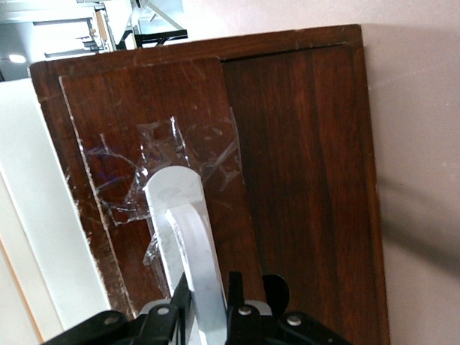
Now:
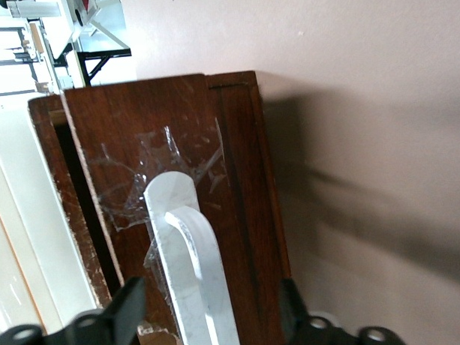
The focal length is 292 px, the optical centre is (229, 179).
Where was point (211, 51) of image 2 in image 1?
[290, 5]
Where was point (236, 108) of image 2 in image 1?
[330, 81]
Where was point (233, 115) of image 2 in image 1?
[326, 92]
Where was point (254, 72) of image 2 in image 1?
[359, 27]
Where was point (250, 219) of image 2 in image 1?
[338, 241]
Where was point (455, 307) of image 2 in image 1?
out of view
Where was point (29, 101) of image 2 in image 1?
[32, 67]
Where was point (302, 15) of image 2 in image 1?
out of view
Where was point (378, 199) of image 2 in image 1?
out of view
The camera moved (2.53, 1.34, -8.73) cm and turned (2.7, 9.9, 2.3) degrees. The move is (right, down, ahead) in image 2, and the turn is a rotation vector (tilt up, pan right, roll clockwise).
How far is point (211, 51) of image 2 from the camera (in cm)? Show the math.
In image 1: (290, 5)
Lens distortion: small
Without the rotation = (290, 5) rotated by (-2.7, -9.9, -2.3) degrees = (231, 25)
Shift in y = 25 − 51 = -26 px
Pixels from centre = 25 − 179 = -154 px
Depth = (focal length × move down − pixels from centre × move ahead) / shift = (292 × 1.34 − (-154) × (-8.73)) / (-26) = (391.28 − 1344.42) / (-26) = -953.14 / (-26) = 36.7 cm
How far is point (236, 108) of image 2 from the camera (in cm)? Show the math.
In image 1: (330, 81)
Lens distortion: small
Without the rotation = (330, 81) rotated by (-2.7, -9.9, -2.3) degrees = (272, 97)
Shift in x = 272 − 236 = 36 px
Pixels from centre = 272 − 229 = 43 px
Depth = (focal length × move right − pixels from centre × move ahead) / shift = (292 × 2.53 − 43 × (-8.73)) / 36 = (738.76 − (-375.39)) / 36 = 1114.15 / 36 = 30.9 cm
